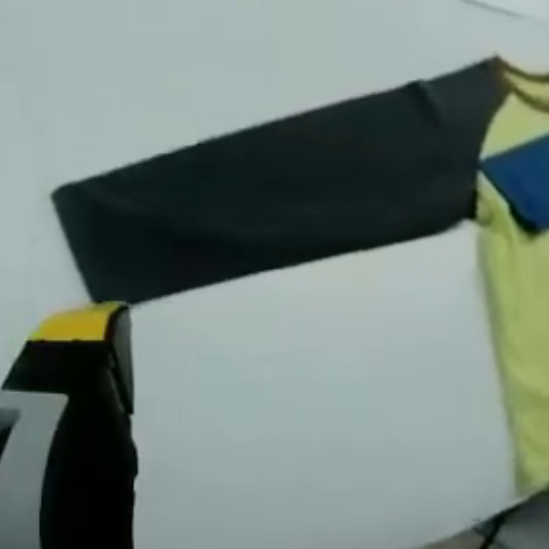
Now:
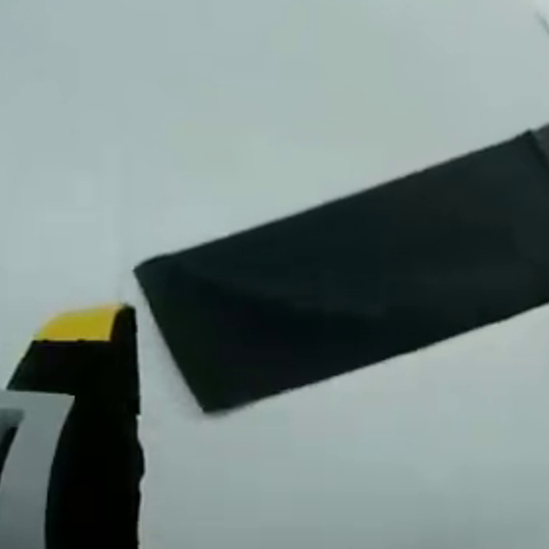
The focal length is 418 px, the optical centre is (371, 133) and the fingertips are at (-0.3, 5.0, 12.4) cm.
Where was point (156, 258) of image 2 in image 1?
[68, 185]
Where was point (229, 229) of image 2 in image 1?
[129, 159]
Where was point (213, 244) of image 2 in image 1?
[115, 174]
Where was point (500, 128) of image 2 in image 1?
[388, 79]
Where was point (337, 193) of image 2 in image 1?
[225, 130]
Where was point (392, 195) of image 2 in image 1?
[274, 134]
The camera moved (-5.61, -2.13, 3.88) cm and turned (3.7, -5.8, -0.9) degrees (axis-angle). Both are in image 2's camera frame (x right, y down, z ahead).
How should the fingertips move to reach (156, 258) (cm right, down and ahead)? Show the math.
Same point in image 1: (68, 185)
Lens distortion: too large to triangulate
Depth by eye ≈ 19.5 cm
Right of the camera ≈ -11.6 cm
Down from the camera ≈ 6.7 cm
From the fingertips = (right, down, depth) - fingertips = (-11.6, 6.7, 19.5) - (-0.3, 5.0, 12.4) = (-11.3, 1.7, 7.1) cm
Would closing now pinch that exact spot? no
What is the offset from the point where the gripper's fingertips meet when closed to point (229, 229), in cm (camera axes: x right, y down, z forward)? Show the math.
Same point in image 1: (129, 159)
Lens distortion: too large to triangulate
Depth by eye ≈ 22.2 cm
Right of the camera ≈ -8.1 cm
Down from the camera ≈ 5.4 cm
From the fingertips = (right, down, depth) - fingertips = (-8.1, 5.4, 22.2) - (-0.3, 5.0, 12.4) = (-7.8, 0.4, 9.8) cm
Would closing now pinch that exact spot? no
